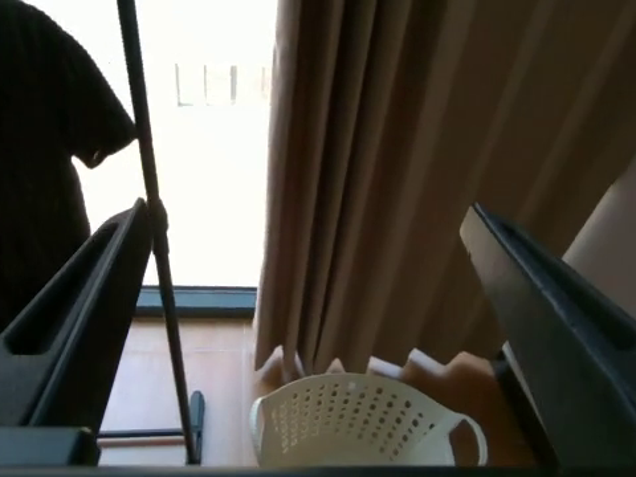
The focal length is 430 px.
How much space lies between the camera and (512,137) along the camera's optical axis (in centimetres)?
99.9

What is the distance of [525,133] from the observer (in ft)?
3.207

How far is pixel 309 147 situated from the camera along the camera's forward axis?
2.918 ft

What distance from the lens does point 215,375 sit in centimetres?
124.6

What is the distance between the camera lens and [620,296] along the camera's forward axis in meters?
0.943

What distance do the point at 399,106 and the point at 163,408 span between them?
3.215 feet

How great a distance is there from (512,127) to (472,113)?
0.114 m

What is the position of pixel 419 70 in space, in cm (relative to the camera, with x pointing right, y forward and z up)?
(19.6, 85.4, 32.6)

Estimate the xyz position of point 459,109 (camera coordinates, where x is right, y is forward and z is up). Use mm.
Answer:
(295, 933, 272)

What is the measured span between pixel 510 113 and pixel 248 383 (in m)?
0.975

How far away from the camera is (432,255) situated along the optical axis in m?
1.206

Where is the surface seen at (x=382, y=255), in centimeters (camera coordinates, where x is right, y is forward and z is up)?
(16.8, 115.9, -4.4)

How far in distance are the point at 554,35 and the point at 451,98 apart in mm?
208

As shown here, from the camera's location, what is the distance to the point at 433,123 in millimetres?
924

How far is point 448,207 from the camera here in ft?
3.627

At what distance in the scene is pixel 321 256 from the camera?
1110 millimetres

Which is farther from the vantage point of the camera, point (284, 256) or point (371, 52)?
point (284, 256)

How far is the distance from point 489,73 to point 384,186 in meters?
0.310

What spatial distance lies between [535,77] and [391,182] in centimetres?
35.1

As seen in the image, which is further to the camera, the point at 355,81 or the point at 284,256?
the point at 284,256
